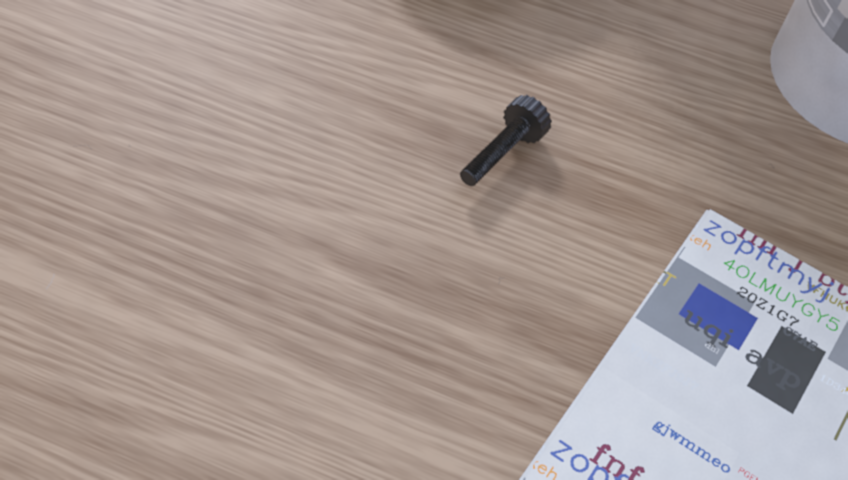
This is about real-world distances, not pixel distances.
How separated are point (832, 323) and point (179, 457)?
22.9 cm

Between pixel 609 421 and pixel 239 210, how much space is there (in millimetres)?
157

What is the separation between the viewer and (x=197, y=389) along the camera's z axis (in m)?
0.337

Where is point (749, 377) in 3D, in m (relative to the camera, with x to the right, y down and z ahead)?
(0.110, 0.046, 0.341)

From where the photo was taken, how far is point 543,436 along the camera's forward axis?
0.339 metres

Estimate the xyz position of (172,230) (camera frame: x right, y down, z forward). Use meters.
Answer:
(-0.093, -0.004, 0.374)

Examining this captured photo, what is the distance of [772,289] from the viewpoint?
0.364 m

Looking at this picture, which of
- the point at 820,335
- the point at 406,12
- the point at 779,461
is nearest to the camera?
the point at 779,461

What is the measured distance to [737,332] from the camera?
0.352 metres

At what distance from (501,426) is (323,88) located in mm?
165

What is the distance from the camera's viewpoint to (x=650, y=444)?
32.4 centimetres

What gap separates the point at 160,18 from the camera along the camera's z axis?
0.437m

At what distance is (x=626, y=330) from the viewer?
34.8 cm

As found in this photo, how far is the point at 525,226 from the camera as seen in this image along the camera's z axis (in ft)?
1.278

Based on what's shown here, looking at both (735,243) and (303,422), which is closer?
(303,422)

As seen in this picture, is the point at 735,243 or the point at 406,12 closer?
the point at 735,243

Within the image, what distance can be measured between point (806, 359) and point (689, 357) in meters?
0.041

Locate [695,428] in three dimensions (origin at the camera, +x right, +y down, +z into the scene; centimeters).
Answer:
(8.8, 6.1, 32.8)

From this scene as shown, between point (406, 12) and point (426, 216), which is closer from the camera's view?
point (426, 216)

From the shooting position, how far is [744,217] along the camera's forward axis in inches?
15.83

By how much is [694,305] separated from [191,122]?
20.7cm

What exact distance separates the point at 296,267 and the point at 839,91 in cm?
23.4

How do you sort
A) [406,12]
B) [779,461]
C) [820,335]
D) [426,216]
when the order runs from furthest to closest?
[406,12] → [426,216] → [820,335] → [779,461]
